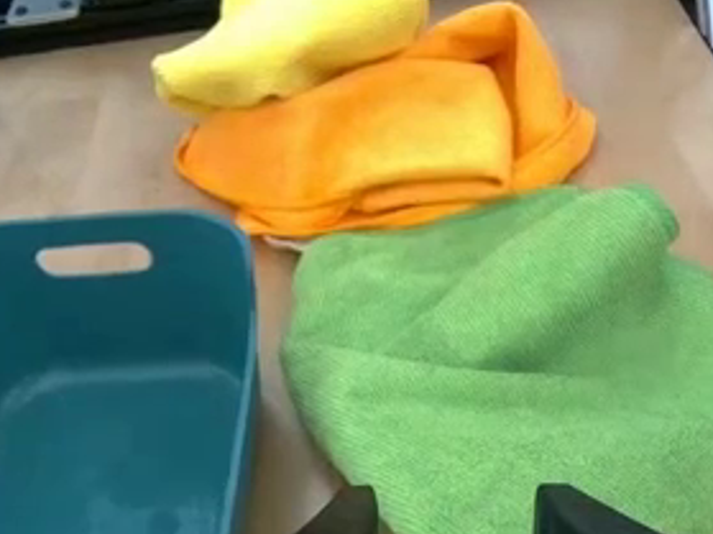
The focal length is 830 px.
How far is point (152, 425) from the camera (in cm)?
36.1
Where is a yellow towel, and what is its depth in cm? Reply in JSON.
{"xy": [307, 24], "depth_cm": 40.1}
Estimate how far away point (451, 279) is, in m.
0.366
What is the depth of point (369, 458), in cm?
27.2
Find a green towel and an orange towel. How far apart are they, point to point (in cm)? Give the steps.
Green towel: pixel (517, 356), depth ≈ 32.0 cm
Orange towel: pixel (443, 129), depth ≈ 41.8 cm
Offset in the image plane ≈ 12.1 cm
Depth offset = 41.8 - 32.0 = 9.8 cm
Straight-line distance = √(offset in the image plane² + depth offset²) = √(12.1² + 9.8²) = 15.6 cm
